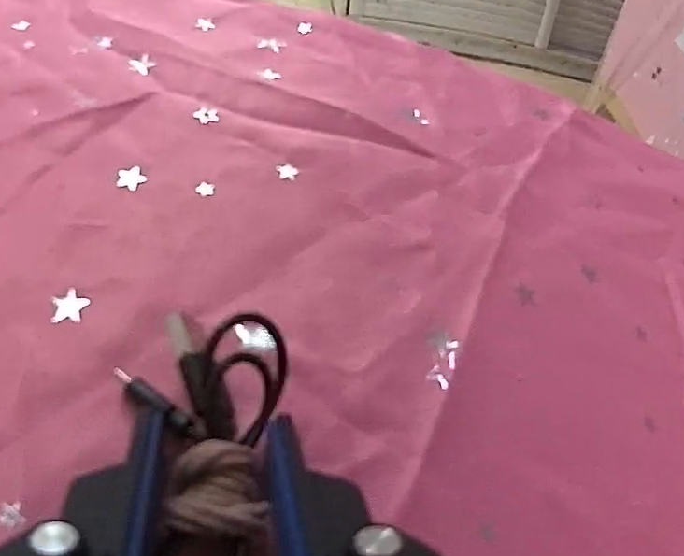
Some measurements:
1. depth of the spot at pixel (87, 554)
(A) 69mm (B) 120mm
A
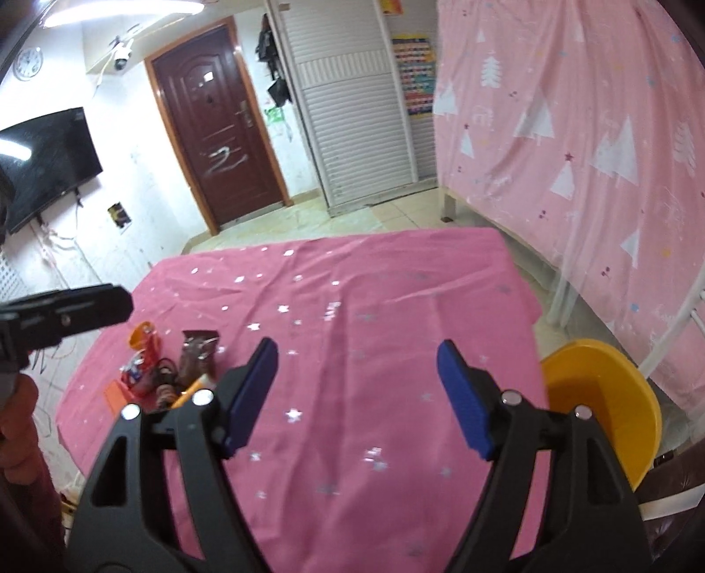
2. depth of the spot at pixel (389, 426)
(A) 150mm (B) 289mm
A
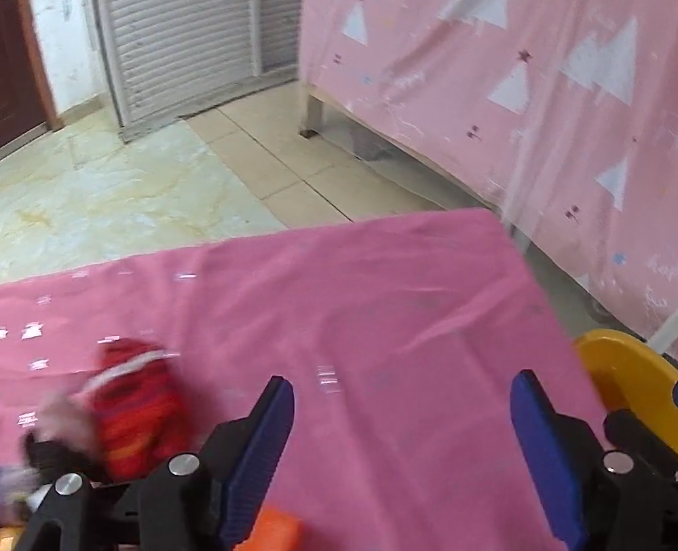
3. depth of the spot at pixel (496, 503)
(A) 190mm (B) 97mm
A
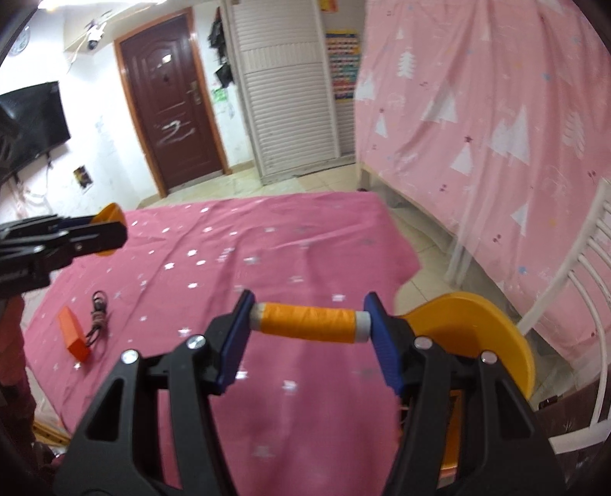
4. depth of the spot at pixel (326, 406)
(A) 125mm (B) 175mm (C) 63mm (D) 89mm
A
